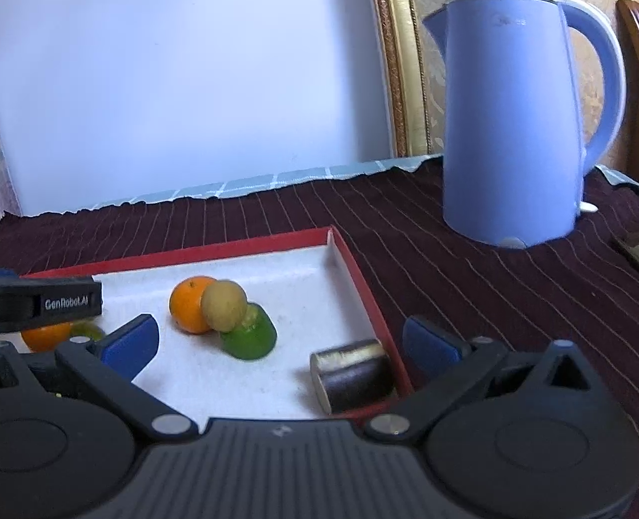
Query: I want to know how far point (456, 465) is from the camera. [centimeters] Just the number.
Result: 4.8
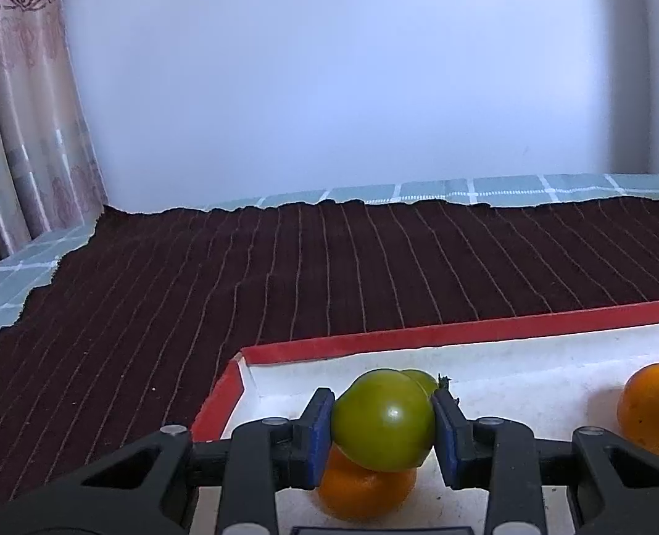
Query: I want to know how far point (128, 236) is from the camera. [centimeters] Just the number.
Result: 56.8
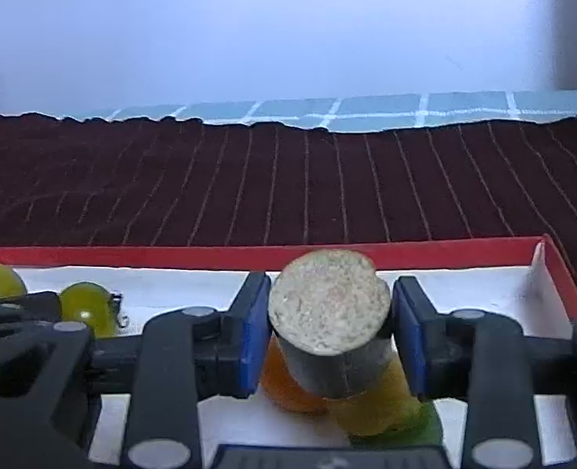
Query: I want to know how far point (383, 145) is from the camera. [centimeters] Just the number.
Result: 47.3
